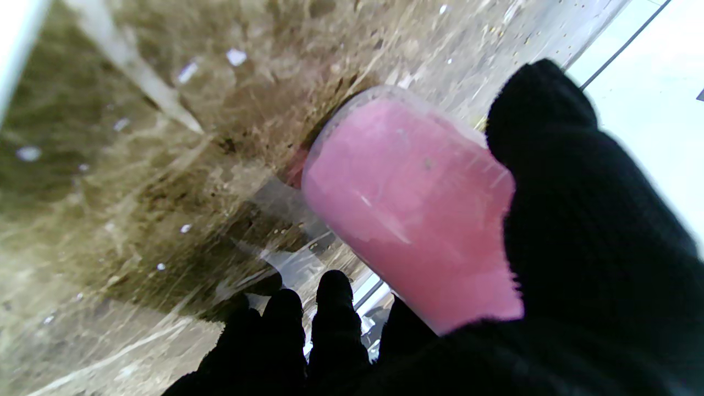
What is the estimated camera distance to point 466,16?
0.416 feet

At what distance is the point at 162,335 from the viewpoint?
0.120 metres

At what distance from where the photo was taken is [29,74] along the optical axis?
0.142ft

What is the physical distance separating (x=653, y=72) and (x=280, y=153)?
879 millimetres

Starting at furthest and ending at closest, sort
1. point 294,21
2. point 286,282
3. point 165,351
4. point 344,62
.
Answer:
point 286,282 → point 165,351 → point 344,62 → point 294,21

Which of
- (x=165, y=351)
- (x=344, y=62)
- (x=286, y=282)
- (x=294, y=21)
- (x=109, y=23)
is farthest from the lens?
(x=286, y=282)

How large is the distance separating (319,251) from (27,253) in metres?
0.139

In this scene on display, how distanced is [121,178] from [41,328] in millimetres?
49

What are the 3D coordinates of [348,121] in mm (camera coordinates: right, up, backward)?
(2, 25, -99)

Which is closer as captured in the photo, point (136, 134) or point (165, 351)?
point (136, 134)

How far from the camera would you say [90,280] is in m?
0.076

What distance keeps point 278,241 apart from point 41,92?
0.334 ft

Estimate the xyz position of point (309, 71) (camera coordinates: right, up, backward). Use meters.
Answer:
(-0.009, 0.034, -0.082)

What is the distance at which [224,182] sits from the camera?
8.8 cm

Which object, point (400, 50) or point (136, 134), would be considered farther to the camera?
point (400, 50)

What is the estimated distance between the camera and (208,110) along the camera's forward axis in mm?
69

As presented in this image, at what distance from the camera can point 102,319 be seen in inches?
3.49

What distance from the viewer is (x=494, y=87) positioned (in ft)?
0.754

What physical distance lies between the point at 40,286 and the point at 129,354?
0.061 meters

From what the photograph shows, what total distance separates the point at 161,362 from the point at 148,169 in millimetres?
113

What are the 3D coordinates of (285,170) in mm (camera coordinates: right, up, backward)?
(-20, 9, -105)

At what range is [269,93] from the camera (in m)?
0.078

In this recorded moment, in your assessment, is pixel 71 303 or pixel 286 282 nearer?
pixel 71 303
